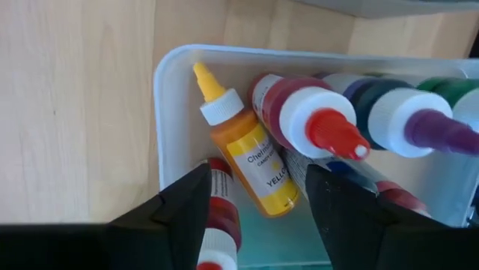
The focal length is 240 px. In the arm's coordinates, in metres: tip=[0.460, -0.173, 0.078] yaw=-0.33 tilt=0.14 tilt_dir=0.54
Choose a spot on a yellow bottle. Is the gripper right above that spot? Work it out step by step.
Yellow bottle: at (251, 162)
Going straight down, the gripper lands at: (247, 142)
Gap right in the image ≈ 0.003 m
Gap up in the image ≈ -0.014 m
Image right, in the arm's axes = (cos(yaw), sin(yaw)) = (cos(-0.33), sin(-0.33)) = (0.946, -0.324)
Image up, in the arm's axes = (-sin(yaw), cos(yaw)) = (0.324, 0.946)
Move = gap right × image right + gap up × image up = 0.003 × (0.946, -0.324) + (-0.014) × (0.324, 0.946) = (-0.002, -0.014) m
Target = tip + move = (0.460, -0.173) + (-0.002, -0.014) = (0.458, -0.187) m
Distance to move = √((-0.002)² + (-0.014)²) = 0.014 m
Lined up (within 0.02 m)? 0.014 < 0.02, so yes
